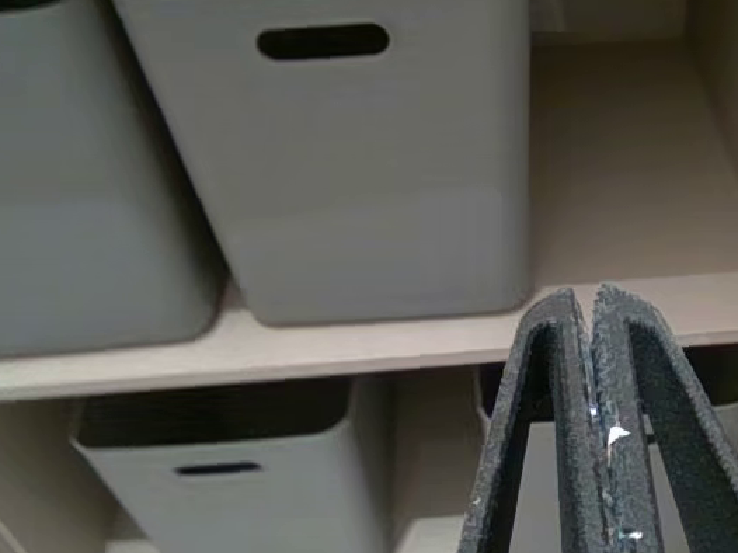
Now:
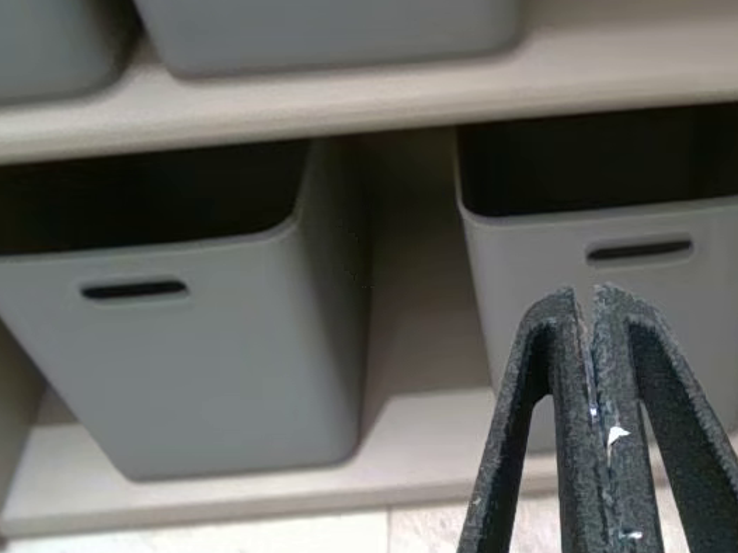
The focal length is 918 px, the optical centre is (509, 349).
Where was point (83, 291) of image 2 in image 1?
[177, 470]
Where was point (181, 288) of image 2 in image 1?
[255, 467]
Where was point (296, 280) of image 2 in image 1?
[345, 461]
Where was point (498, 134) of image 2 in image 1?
hidden
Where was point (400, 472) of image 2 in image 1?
out of view
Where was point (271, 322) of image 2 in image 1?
[324, 488]
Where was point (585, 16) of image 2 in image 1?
[580, 269]
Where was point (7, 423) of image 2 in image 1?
[92, 544]
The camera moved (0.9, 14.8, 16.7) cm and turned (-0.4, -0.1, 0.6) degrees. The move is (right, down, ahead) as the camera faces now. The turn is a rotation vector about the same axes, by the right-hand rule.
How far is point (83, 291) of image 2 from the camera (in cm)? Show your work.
In image 1: (177, 470)
Lens distortion: small
With the camera's turn undone = (177, 470) rotated by (0.4, 0.1, -0.6) degrees = (180, 467)
Disparity in y = 467 − 291 = 176 px
Pixels from centre = 467 − 349 = 118 px
Depth = (focal length × move down − pixels from centre × move ahead) ÷ disparity = (918 × 14.8 − 118 × 16.7) ÷ 176 = (13586.4 − 1970.6) ÷ 176 = 11615.8 ÷ 176 = 66.0 cm
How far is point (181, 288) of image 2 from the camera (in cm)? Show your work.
In image 1: (255, 467)
Lens distortion: small
With the camera's turn undone = (255, 467) rotated by (0.4, 0.1, -0.6) degrees = (258, 463)
Disparity in y = 463 − 288 = 175 px
Pixels from centre = 463 − 349 = 114 px
Depth = (focal length × move down − pixels from centre × move ahead) ÷ disparity = (918 × 14.8 − 114 × 16.7) ÷ 175 = (13586.4 − 1903.8) ÷ 175 = 11682.6 ÷ 175 = 66.8 cm
